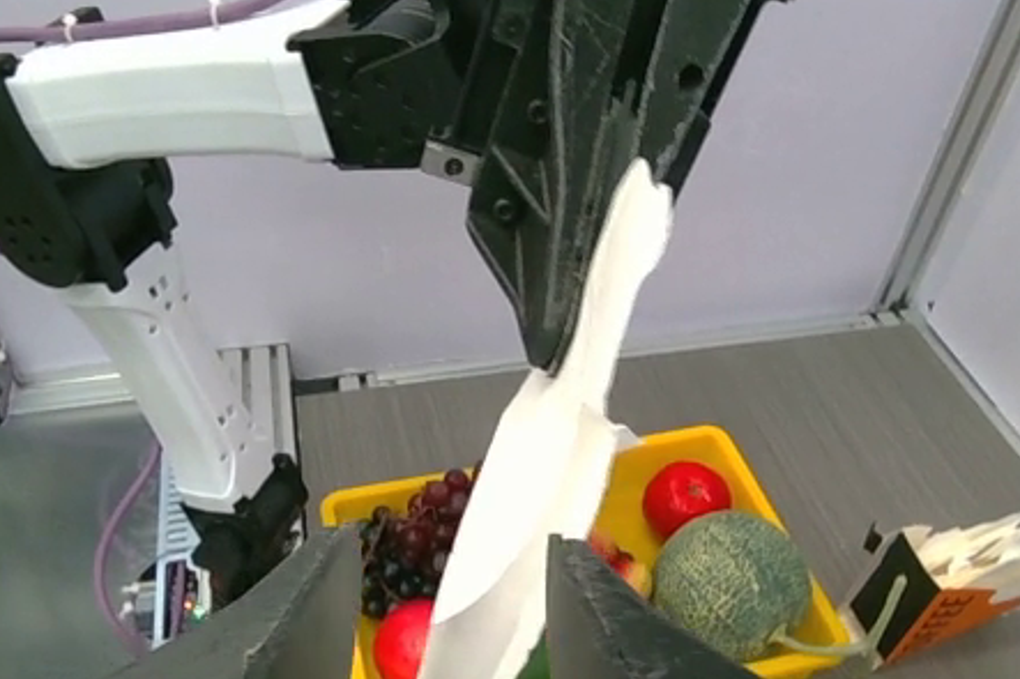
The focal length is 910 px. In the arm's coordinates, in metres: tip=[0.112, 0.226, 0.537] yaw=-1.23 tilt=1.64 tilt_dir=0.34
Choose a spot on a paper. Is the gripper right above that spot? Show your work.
Paper: pixel (546, 466)
Going straight down, the gripper lands: below the picture
Error right in the picture ≈ 0.021 m
Error up in the picture ≈ 0.044 m
Picture right, in the arm's axes = (cos(yaw), sin(yaw)) = (cos(-1.23), sin(-1.23)) = (0.334, -0.942)
Picture up, in the arm's axes = (-sin(yaw), cos(yaw)) = (0.942, 0.334)
Move = error right · picture right + error up · picture up = 0.021 · (0.334, -0.942) + 0.044 · (0.942, 0.334) = (0.048, -0.005) m
Goal = tip + move = (0.112, 0.226) + (0.048, -0.005) = (0.160, 0.221) m
Distance to move = √(0.048² + (-0.005)²) = 0.048 m
Lined up (within 0.02 m)? 0.048 ≥ 0.02, so no
